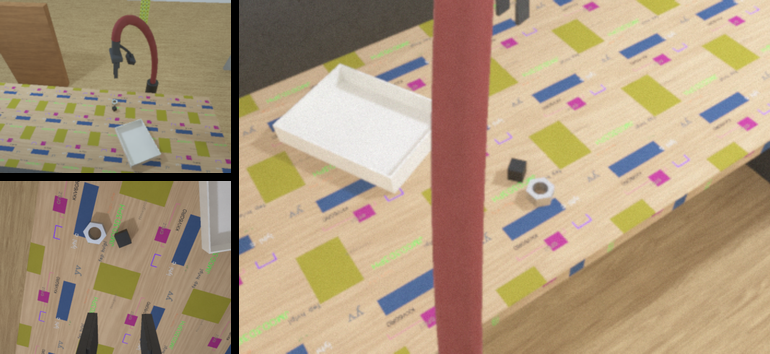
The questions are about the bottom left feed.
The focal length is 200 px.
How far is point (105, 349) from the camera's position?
0.504m

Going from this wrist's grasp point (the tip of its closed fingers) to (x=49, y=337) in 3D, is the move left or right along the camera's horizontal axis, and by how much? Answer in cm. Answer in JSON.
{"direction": "left", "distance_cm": 16.4}

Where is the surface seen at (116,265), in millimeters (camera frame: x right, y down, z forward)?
(2, -5, 427)

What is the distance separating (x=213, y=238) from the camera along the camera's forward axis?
396 mm

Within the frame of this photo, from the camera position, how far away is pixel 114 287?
0.445 meters

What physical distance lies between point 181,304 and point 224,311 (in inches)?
3.81

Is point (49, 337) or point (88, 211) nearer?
point (88, 211)

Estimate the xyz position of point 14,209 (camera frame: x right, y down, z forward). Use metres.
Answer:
(-0.586, -0.336, 1.181)

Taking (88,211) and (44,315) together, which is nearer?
(88,211)

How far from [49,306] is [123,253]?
0.213m

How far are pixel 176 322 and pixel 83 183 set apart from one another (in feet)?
1.171

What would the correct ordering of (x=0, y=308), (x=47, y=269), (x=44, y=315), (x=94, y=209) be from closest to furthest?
(x=94, y=209), (x=47, y=269), (x=44, y=315), (x=0, y=308)

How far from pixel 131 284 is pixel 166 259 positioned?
0.089 meters

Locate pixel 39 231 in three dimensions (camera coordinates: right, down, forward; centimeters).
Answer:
(-15.3, -7.2, 41.0)

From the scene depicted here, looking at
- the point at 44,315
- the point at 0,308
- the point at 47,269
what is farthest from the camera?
the point at 0,308

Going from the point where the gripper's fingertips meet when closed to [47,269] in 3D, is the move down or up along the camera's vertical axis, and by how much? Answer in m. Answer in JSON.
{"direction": "up", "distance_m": 0.031}

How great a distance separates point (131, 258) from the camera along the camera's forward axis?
0.420 meters

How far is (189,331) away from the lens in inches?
18.70

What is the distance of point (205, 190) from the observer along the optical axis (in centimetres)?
34.1

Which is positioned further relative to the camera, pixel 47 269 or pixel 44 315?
pixel 44 315

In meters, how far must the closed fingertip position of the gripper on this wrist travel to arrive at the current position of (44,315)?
0.407

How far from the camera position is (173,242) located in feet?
1.328

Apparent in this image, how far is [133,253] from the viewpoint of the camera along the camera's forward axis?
1.367 ft

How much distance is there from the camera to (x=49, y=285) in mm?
451

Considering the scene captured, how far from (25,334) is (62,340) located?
9.3 centimetres

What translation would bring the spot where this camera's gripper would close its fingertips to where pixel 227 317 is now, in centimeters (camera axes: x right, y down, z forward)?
(24.9, 7.8, 34.2)

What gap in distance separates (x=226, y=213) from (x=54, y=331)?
452 millimetres
